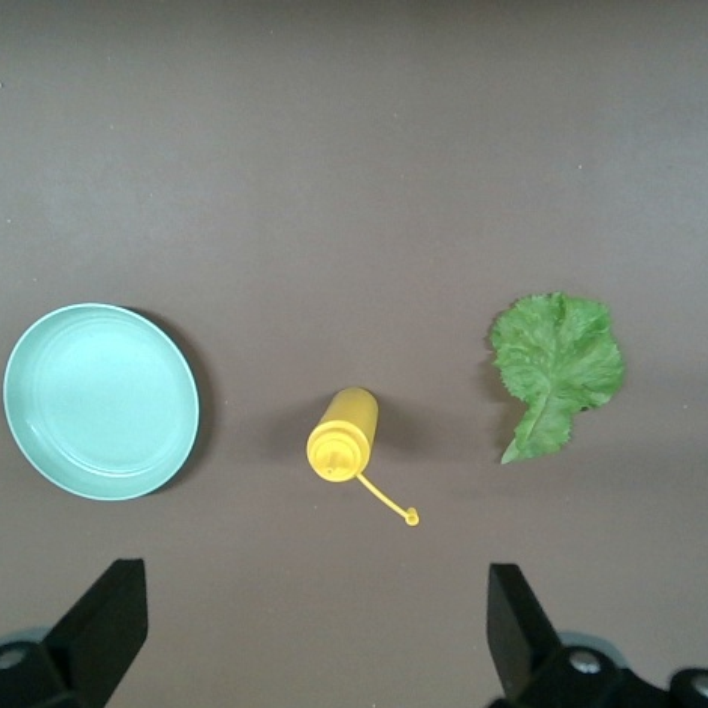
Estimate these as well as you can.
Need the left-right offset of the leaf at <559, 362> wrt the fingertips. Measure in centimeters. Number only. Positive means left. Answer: -19.9
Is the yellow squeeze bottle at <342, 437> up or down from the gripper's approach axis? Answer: down
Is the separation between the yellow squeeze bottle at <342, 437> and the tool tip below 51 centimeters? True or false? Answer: true
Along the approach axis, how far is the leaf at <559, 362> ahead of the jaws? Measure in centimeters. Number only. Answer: 37.8
